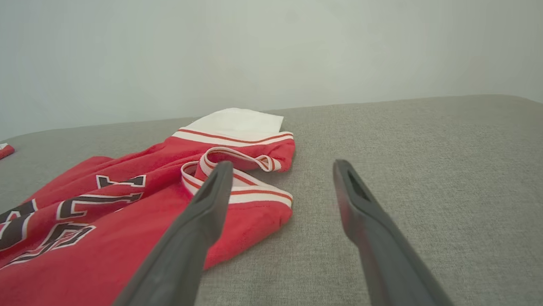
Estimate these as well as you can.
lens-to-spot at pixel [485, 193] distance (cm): 19.4
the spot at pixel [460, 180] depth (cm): 21.1
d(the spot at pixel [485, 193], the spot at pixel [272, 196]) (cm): 18.3
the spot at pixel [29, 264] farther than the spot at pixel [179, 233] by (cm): 10.2
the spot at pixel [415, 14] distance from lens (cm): 45.0
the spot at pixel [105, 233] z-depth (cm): 19.2
